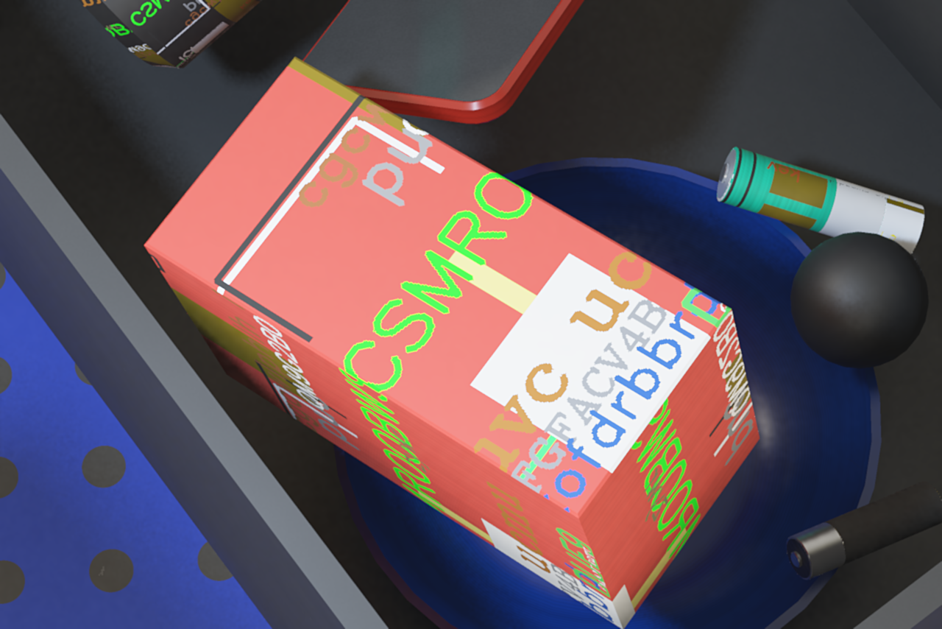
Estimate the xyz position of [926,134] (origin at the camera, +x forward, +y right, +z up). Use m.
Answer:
(0.958, 0.157, 0.062)

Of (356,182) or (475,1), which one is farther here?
(475,1)

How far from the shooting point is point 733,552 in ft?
2.950

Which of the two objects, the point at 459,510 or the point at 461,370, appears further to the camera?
the point at 459,510

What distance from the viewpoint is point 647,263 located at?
0.725 meters

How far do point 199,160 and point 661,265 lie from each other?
0.531 feet

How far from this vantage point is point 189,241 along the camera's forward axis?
2.468 ft

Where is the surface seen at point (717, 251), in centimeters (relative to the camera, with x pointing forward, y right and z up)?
(91.8, 8.1, 2.1)

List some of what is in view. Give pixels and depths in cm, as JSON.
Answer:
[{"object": "battery", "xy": [865, 530], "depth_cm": 85.4}, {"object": "box", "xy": [463, 338], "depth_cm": 72.5}]

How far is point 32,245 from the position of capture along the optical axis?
0.820 m

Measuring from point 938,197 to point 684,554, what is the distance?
0.156 m

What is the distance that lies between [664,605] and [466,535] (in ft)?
0.221

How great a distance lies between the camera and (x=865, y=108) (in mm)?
961

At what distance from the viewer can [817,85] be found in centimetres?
96.3

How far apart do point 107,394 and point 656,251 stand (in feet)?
0.613

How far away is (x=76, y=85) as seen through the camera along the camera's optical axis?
958 millimetres

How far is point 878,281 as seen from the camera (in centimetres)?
85.1

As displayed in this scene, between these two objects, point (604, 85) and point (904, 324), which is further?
point (604, 85)
